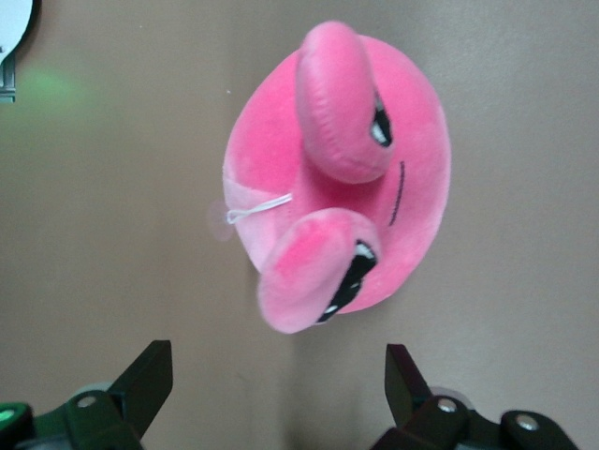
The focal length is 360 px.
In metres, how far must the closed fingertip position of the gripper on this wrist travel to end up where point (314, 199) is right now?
0.079

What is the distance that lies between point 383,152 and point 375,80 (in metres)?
0.071

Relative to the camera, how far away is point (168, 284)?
381 mm

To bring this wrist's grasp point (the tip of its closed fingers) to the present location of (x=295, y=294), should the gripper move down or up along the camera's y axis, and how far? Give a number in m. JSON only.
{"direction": "up", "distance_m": 0.037}

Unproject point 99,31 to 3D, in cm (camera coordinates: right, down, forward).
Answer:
(-21.5, -21.0, 38.2)

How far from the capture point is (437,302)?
308 millimetres

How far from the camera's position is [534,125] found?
27.8 centimetres

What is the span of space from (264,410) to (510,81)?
1.200 feet

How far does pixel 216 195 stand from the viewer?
35.8 centimetres

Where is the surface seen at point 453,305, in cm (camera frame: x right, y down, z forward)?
(12.7, 6.4, 30.4)

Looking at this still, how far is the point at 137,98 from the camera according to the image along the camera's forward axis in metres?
0.375

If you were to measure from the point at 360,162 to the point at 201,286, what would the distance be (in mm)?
280

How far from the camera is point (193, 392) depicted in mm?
382

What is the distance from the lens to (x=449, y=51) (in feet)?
0.953

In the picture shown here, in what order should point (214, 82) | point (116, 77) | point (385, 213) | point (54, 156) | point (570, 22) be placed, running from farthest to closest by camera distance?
point (54, 156) → point (116, 77) → point (214, 82) → point (570, 22) → point (385, 213)

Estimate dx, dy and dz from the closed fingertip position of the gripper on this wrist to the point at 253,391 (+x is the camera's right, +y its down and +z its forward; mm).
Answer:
(-39, 100, 198)

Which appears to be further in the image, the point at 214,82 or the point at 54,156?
the point at 54,156

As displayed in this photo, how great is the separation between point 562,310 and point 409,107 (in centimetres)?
21.4

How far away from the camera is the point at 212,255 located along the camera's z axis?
1.193 ft

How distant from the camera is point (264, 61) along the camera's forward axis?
334mm

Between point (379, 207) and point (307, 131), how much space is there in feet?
0.231

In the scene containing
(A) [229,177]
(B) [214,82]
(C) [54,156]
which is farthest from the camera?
(C) [54,156]

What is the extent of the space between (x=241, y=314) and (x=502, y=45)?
0.323 metres

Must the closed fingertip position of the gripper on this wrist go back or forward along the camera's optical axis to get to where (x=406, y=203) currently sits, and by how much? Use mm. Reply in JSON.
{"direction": "forward", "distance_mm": 32}

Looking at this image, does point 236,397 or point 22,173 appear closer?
point 236,397

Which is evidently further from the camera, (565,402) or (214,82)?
(214,82)

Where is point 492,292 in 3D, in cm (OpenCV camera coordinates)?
(15.6, 5.2, 29.5)
